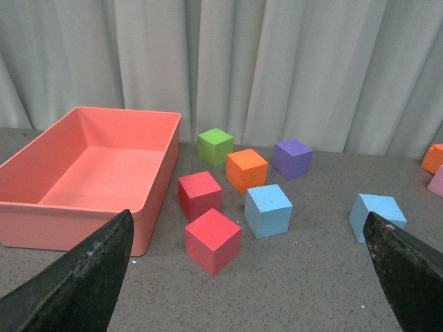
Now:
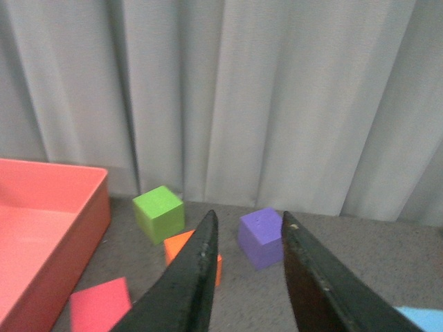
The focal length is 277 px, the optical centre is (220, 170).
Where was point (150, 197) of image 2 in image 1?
[209, 133]
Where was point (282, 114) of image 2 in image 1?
[302, 72]
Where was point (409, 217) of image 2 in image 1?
[394, 153]
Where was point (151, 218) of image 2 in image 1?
[214, 144]
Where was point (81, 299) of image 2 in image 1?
[185, 179]
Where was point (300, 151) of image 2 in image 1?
[314, 99]
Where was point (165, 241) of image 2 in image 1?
[228, 155]
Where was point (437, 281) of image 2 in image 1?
[411, 185]
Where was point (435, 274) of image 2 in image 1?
[411, 181]
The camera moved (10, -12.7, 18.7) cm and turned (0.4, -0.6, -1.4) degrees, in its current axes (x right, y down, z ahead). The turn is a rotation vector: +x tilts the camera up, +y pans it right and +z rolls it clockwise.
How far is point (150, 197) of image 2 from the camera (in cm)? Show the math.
Same point in image 1: (209, 133)
Lens distortion: small
Without the rotation = (209, 133) rotated by (-0.4, 0.6, 1.4) degrees = (213, 135)
Parallax in x = 213 − 150 = 63 px
Pixels from centre = 213 − 220 = -7 px
Depth = (focal length × move right − pixels from centre × move ahead) ÷ parallax = (277 × 10 − (-7) × 18.7) ÷ 63 = (2770 − (-130.9)) ÷ 63 = 2900.9 ÷ 63 = 46.0 cm
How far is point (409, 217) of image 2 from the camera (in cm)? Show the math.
Same point in image 1: (394, 153)
Lens distortion: small
Without the rotation = (394, 153) rotated by (-0.4, 0.6, 1.4) degrees = (398, 159)
Parallax in y = 159 − 217 = -58 px
Pixels from centre = 159 − 170 = -11 px
Depth = (focal length × move down − pixels from centre × move ahead) ÷ parallax = (277 × (-12.7) − (-11) × 18.7) ÷ (-58) = (-3517.9 − (-205.7)) ÷ (-58) = -3312.2 ÷ (-58) = 57.1 cm
